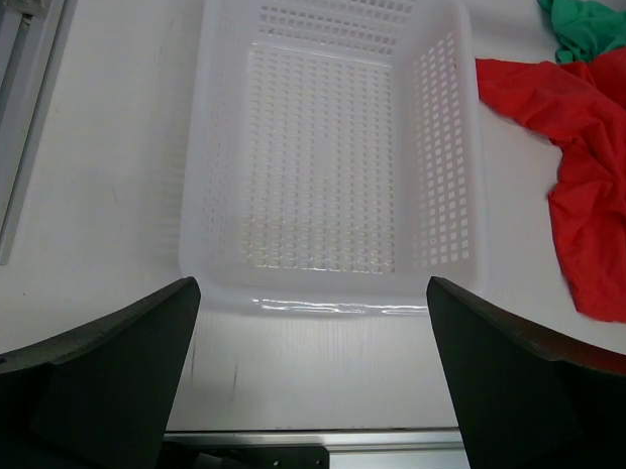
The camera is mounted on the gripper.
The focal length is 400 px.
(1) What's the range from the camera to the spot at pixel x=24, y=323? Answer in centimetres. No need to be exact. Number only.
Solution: 35
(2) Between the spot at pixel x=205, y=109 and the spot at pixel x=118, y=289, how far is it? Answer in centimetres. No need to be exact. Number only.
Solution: 19
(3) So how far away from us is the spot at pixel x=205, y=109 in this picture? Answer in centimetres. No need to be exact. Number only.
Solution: 32
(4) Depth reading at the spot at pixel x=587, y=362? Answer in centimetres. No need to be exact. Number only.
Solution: 7
